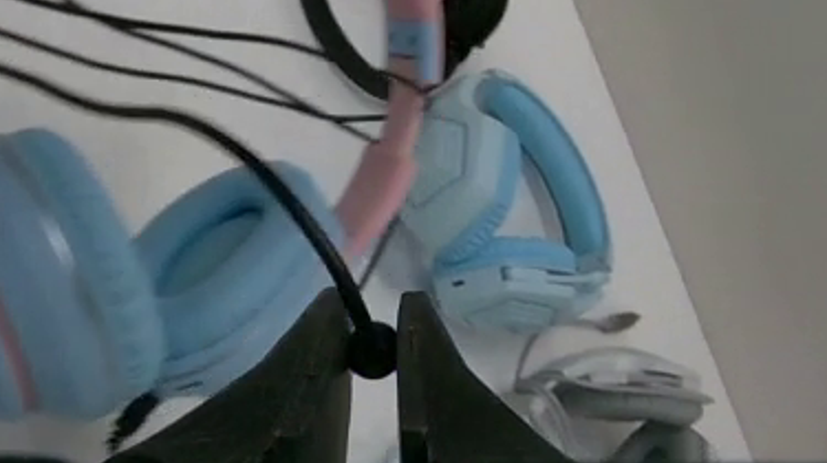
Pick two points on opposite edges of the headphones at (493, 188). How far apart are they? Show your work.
Physical span ≈ 18.3 cm
Endpoints: (449, 85), (551, 325)
Span in the image = √((551 - 449)² + (325 - 85)²) = 261 px
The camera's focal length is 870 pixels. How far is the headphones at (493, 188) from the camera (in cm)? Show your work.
Depth = focal length × physical span / span in the image = 870 × 18.3 / 261 = 61.0 cm
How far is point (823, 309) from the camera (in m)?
0.797
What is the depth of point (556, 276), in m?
0.585
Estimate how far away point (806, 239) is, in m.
0.786
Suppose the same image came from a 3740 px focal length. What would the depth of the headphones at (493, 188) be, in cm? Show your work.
Depth = focal length × physical span / span in the image = 3740 × 18.3 / 261 = 262.2 cm
